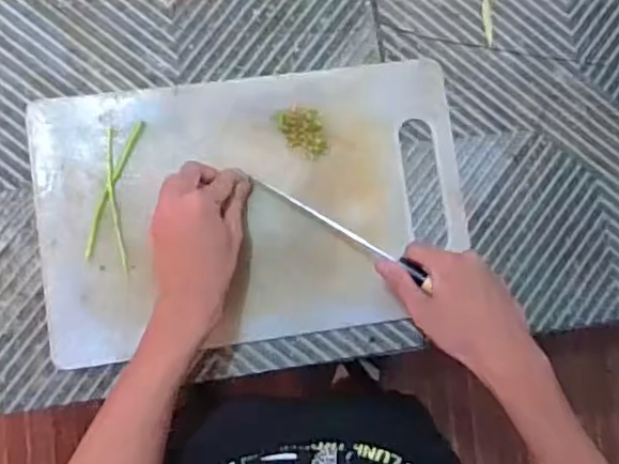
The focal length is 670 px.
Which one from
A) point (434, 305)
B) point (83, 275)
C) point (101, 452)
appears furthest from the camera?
point (83, 275)

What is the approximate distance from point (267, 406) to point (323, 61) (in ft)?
1.098

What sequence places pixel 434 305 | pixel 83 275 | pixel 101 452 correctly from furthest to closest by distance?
pixel 83 275
pixel 434 305
pixel 101 452

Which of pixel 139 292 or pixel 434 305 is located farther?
pixel 139 292

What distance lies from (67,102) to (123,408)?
0.295 meters

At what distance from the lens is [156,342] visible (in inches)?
20.93

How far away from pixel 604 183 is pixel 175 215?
0.423 meters

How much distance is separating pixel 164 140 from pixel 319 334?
0.234 meters

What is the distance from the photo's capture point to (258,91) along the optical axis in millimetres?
639

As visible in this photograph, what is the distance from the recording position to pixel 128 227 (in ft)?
2.035

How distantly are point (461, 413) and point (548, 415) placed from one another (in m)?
0.324

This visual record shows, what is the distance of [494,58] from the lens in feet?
2.204

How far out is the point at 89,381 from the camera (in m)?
0.613

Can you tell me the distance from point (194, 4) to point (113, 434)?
404 mm

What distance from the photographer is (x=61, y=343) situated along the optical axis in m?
0.611

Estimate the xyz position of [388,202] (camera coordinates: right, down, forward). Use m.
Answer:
(0.076, -0.028, 0.642)

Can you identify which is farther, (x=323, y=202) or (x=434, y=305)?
(x=323, y=202)

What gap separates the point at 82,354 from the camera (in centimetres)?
61.3

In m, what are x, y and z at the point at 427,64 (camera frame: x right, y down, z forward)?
(0.117, -0.167, 0.662)

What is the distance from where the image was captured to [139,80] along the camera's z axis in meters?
0.640

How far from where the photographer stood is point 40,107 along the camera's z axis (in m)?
0.624

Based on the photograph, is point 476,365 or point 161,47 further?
point 161,47

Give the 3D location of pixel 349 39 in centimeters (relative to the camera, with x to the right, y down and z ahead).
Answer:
(3.9, -19.2, 66.3)
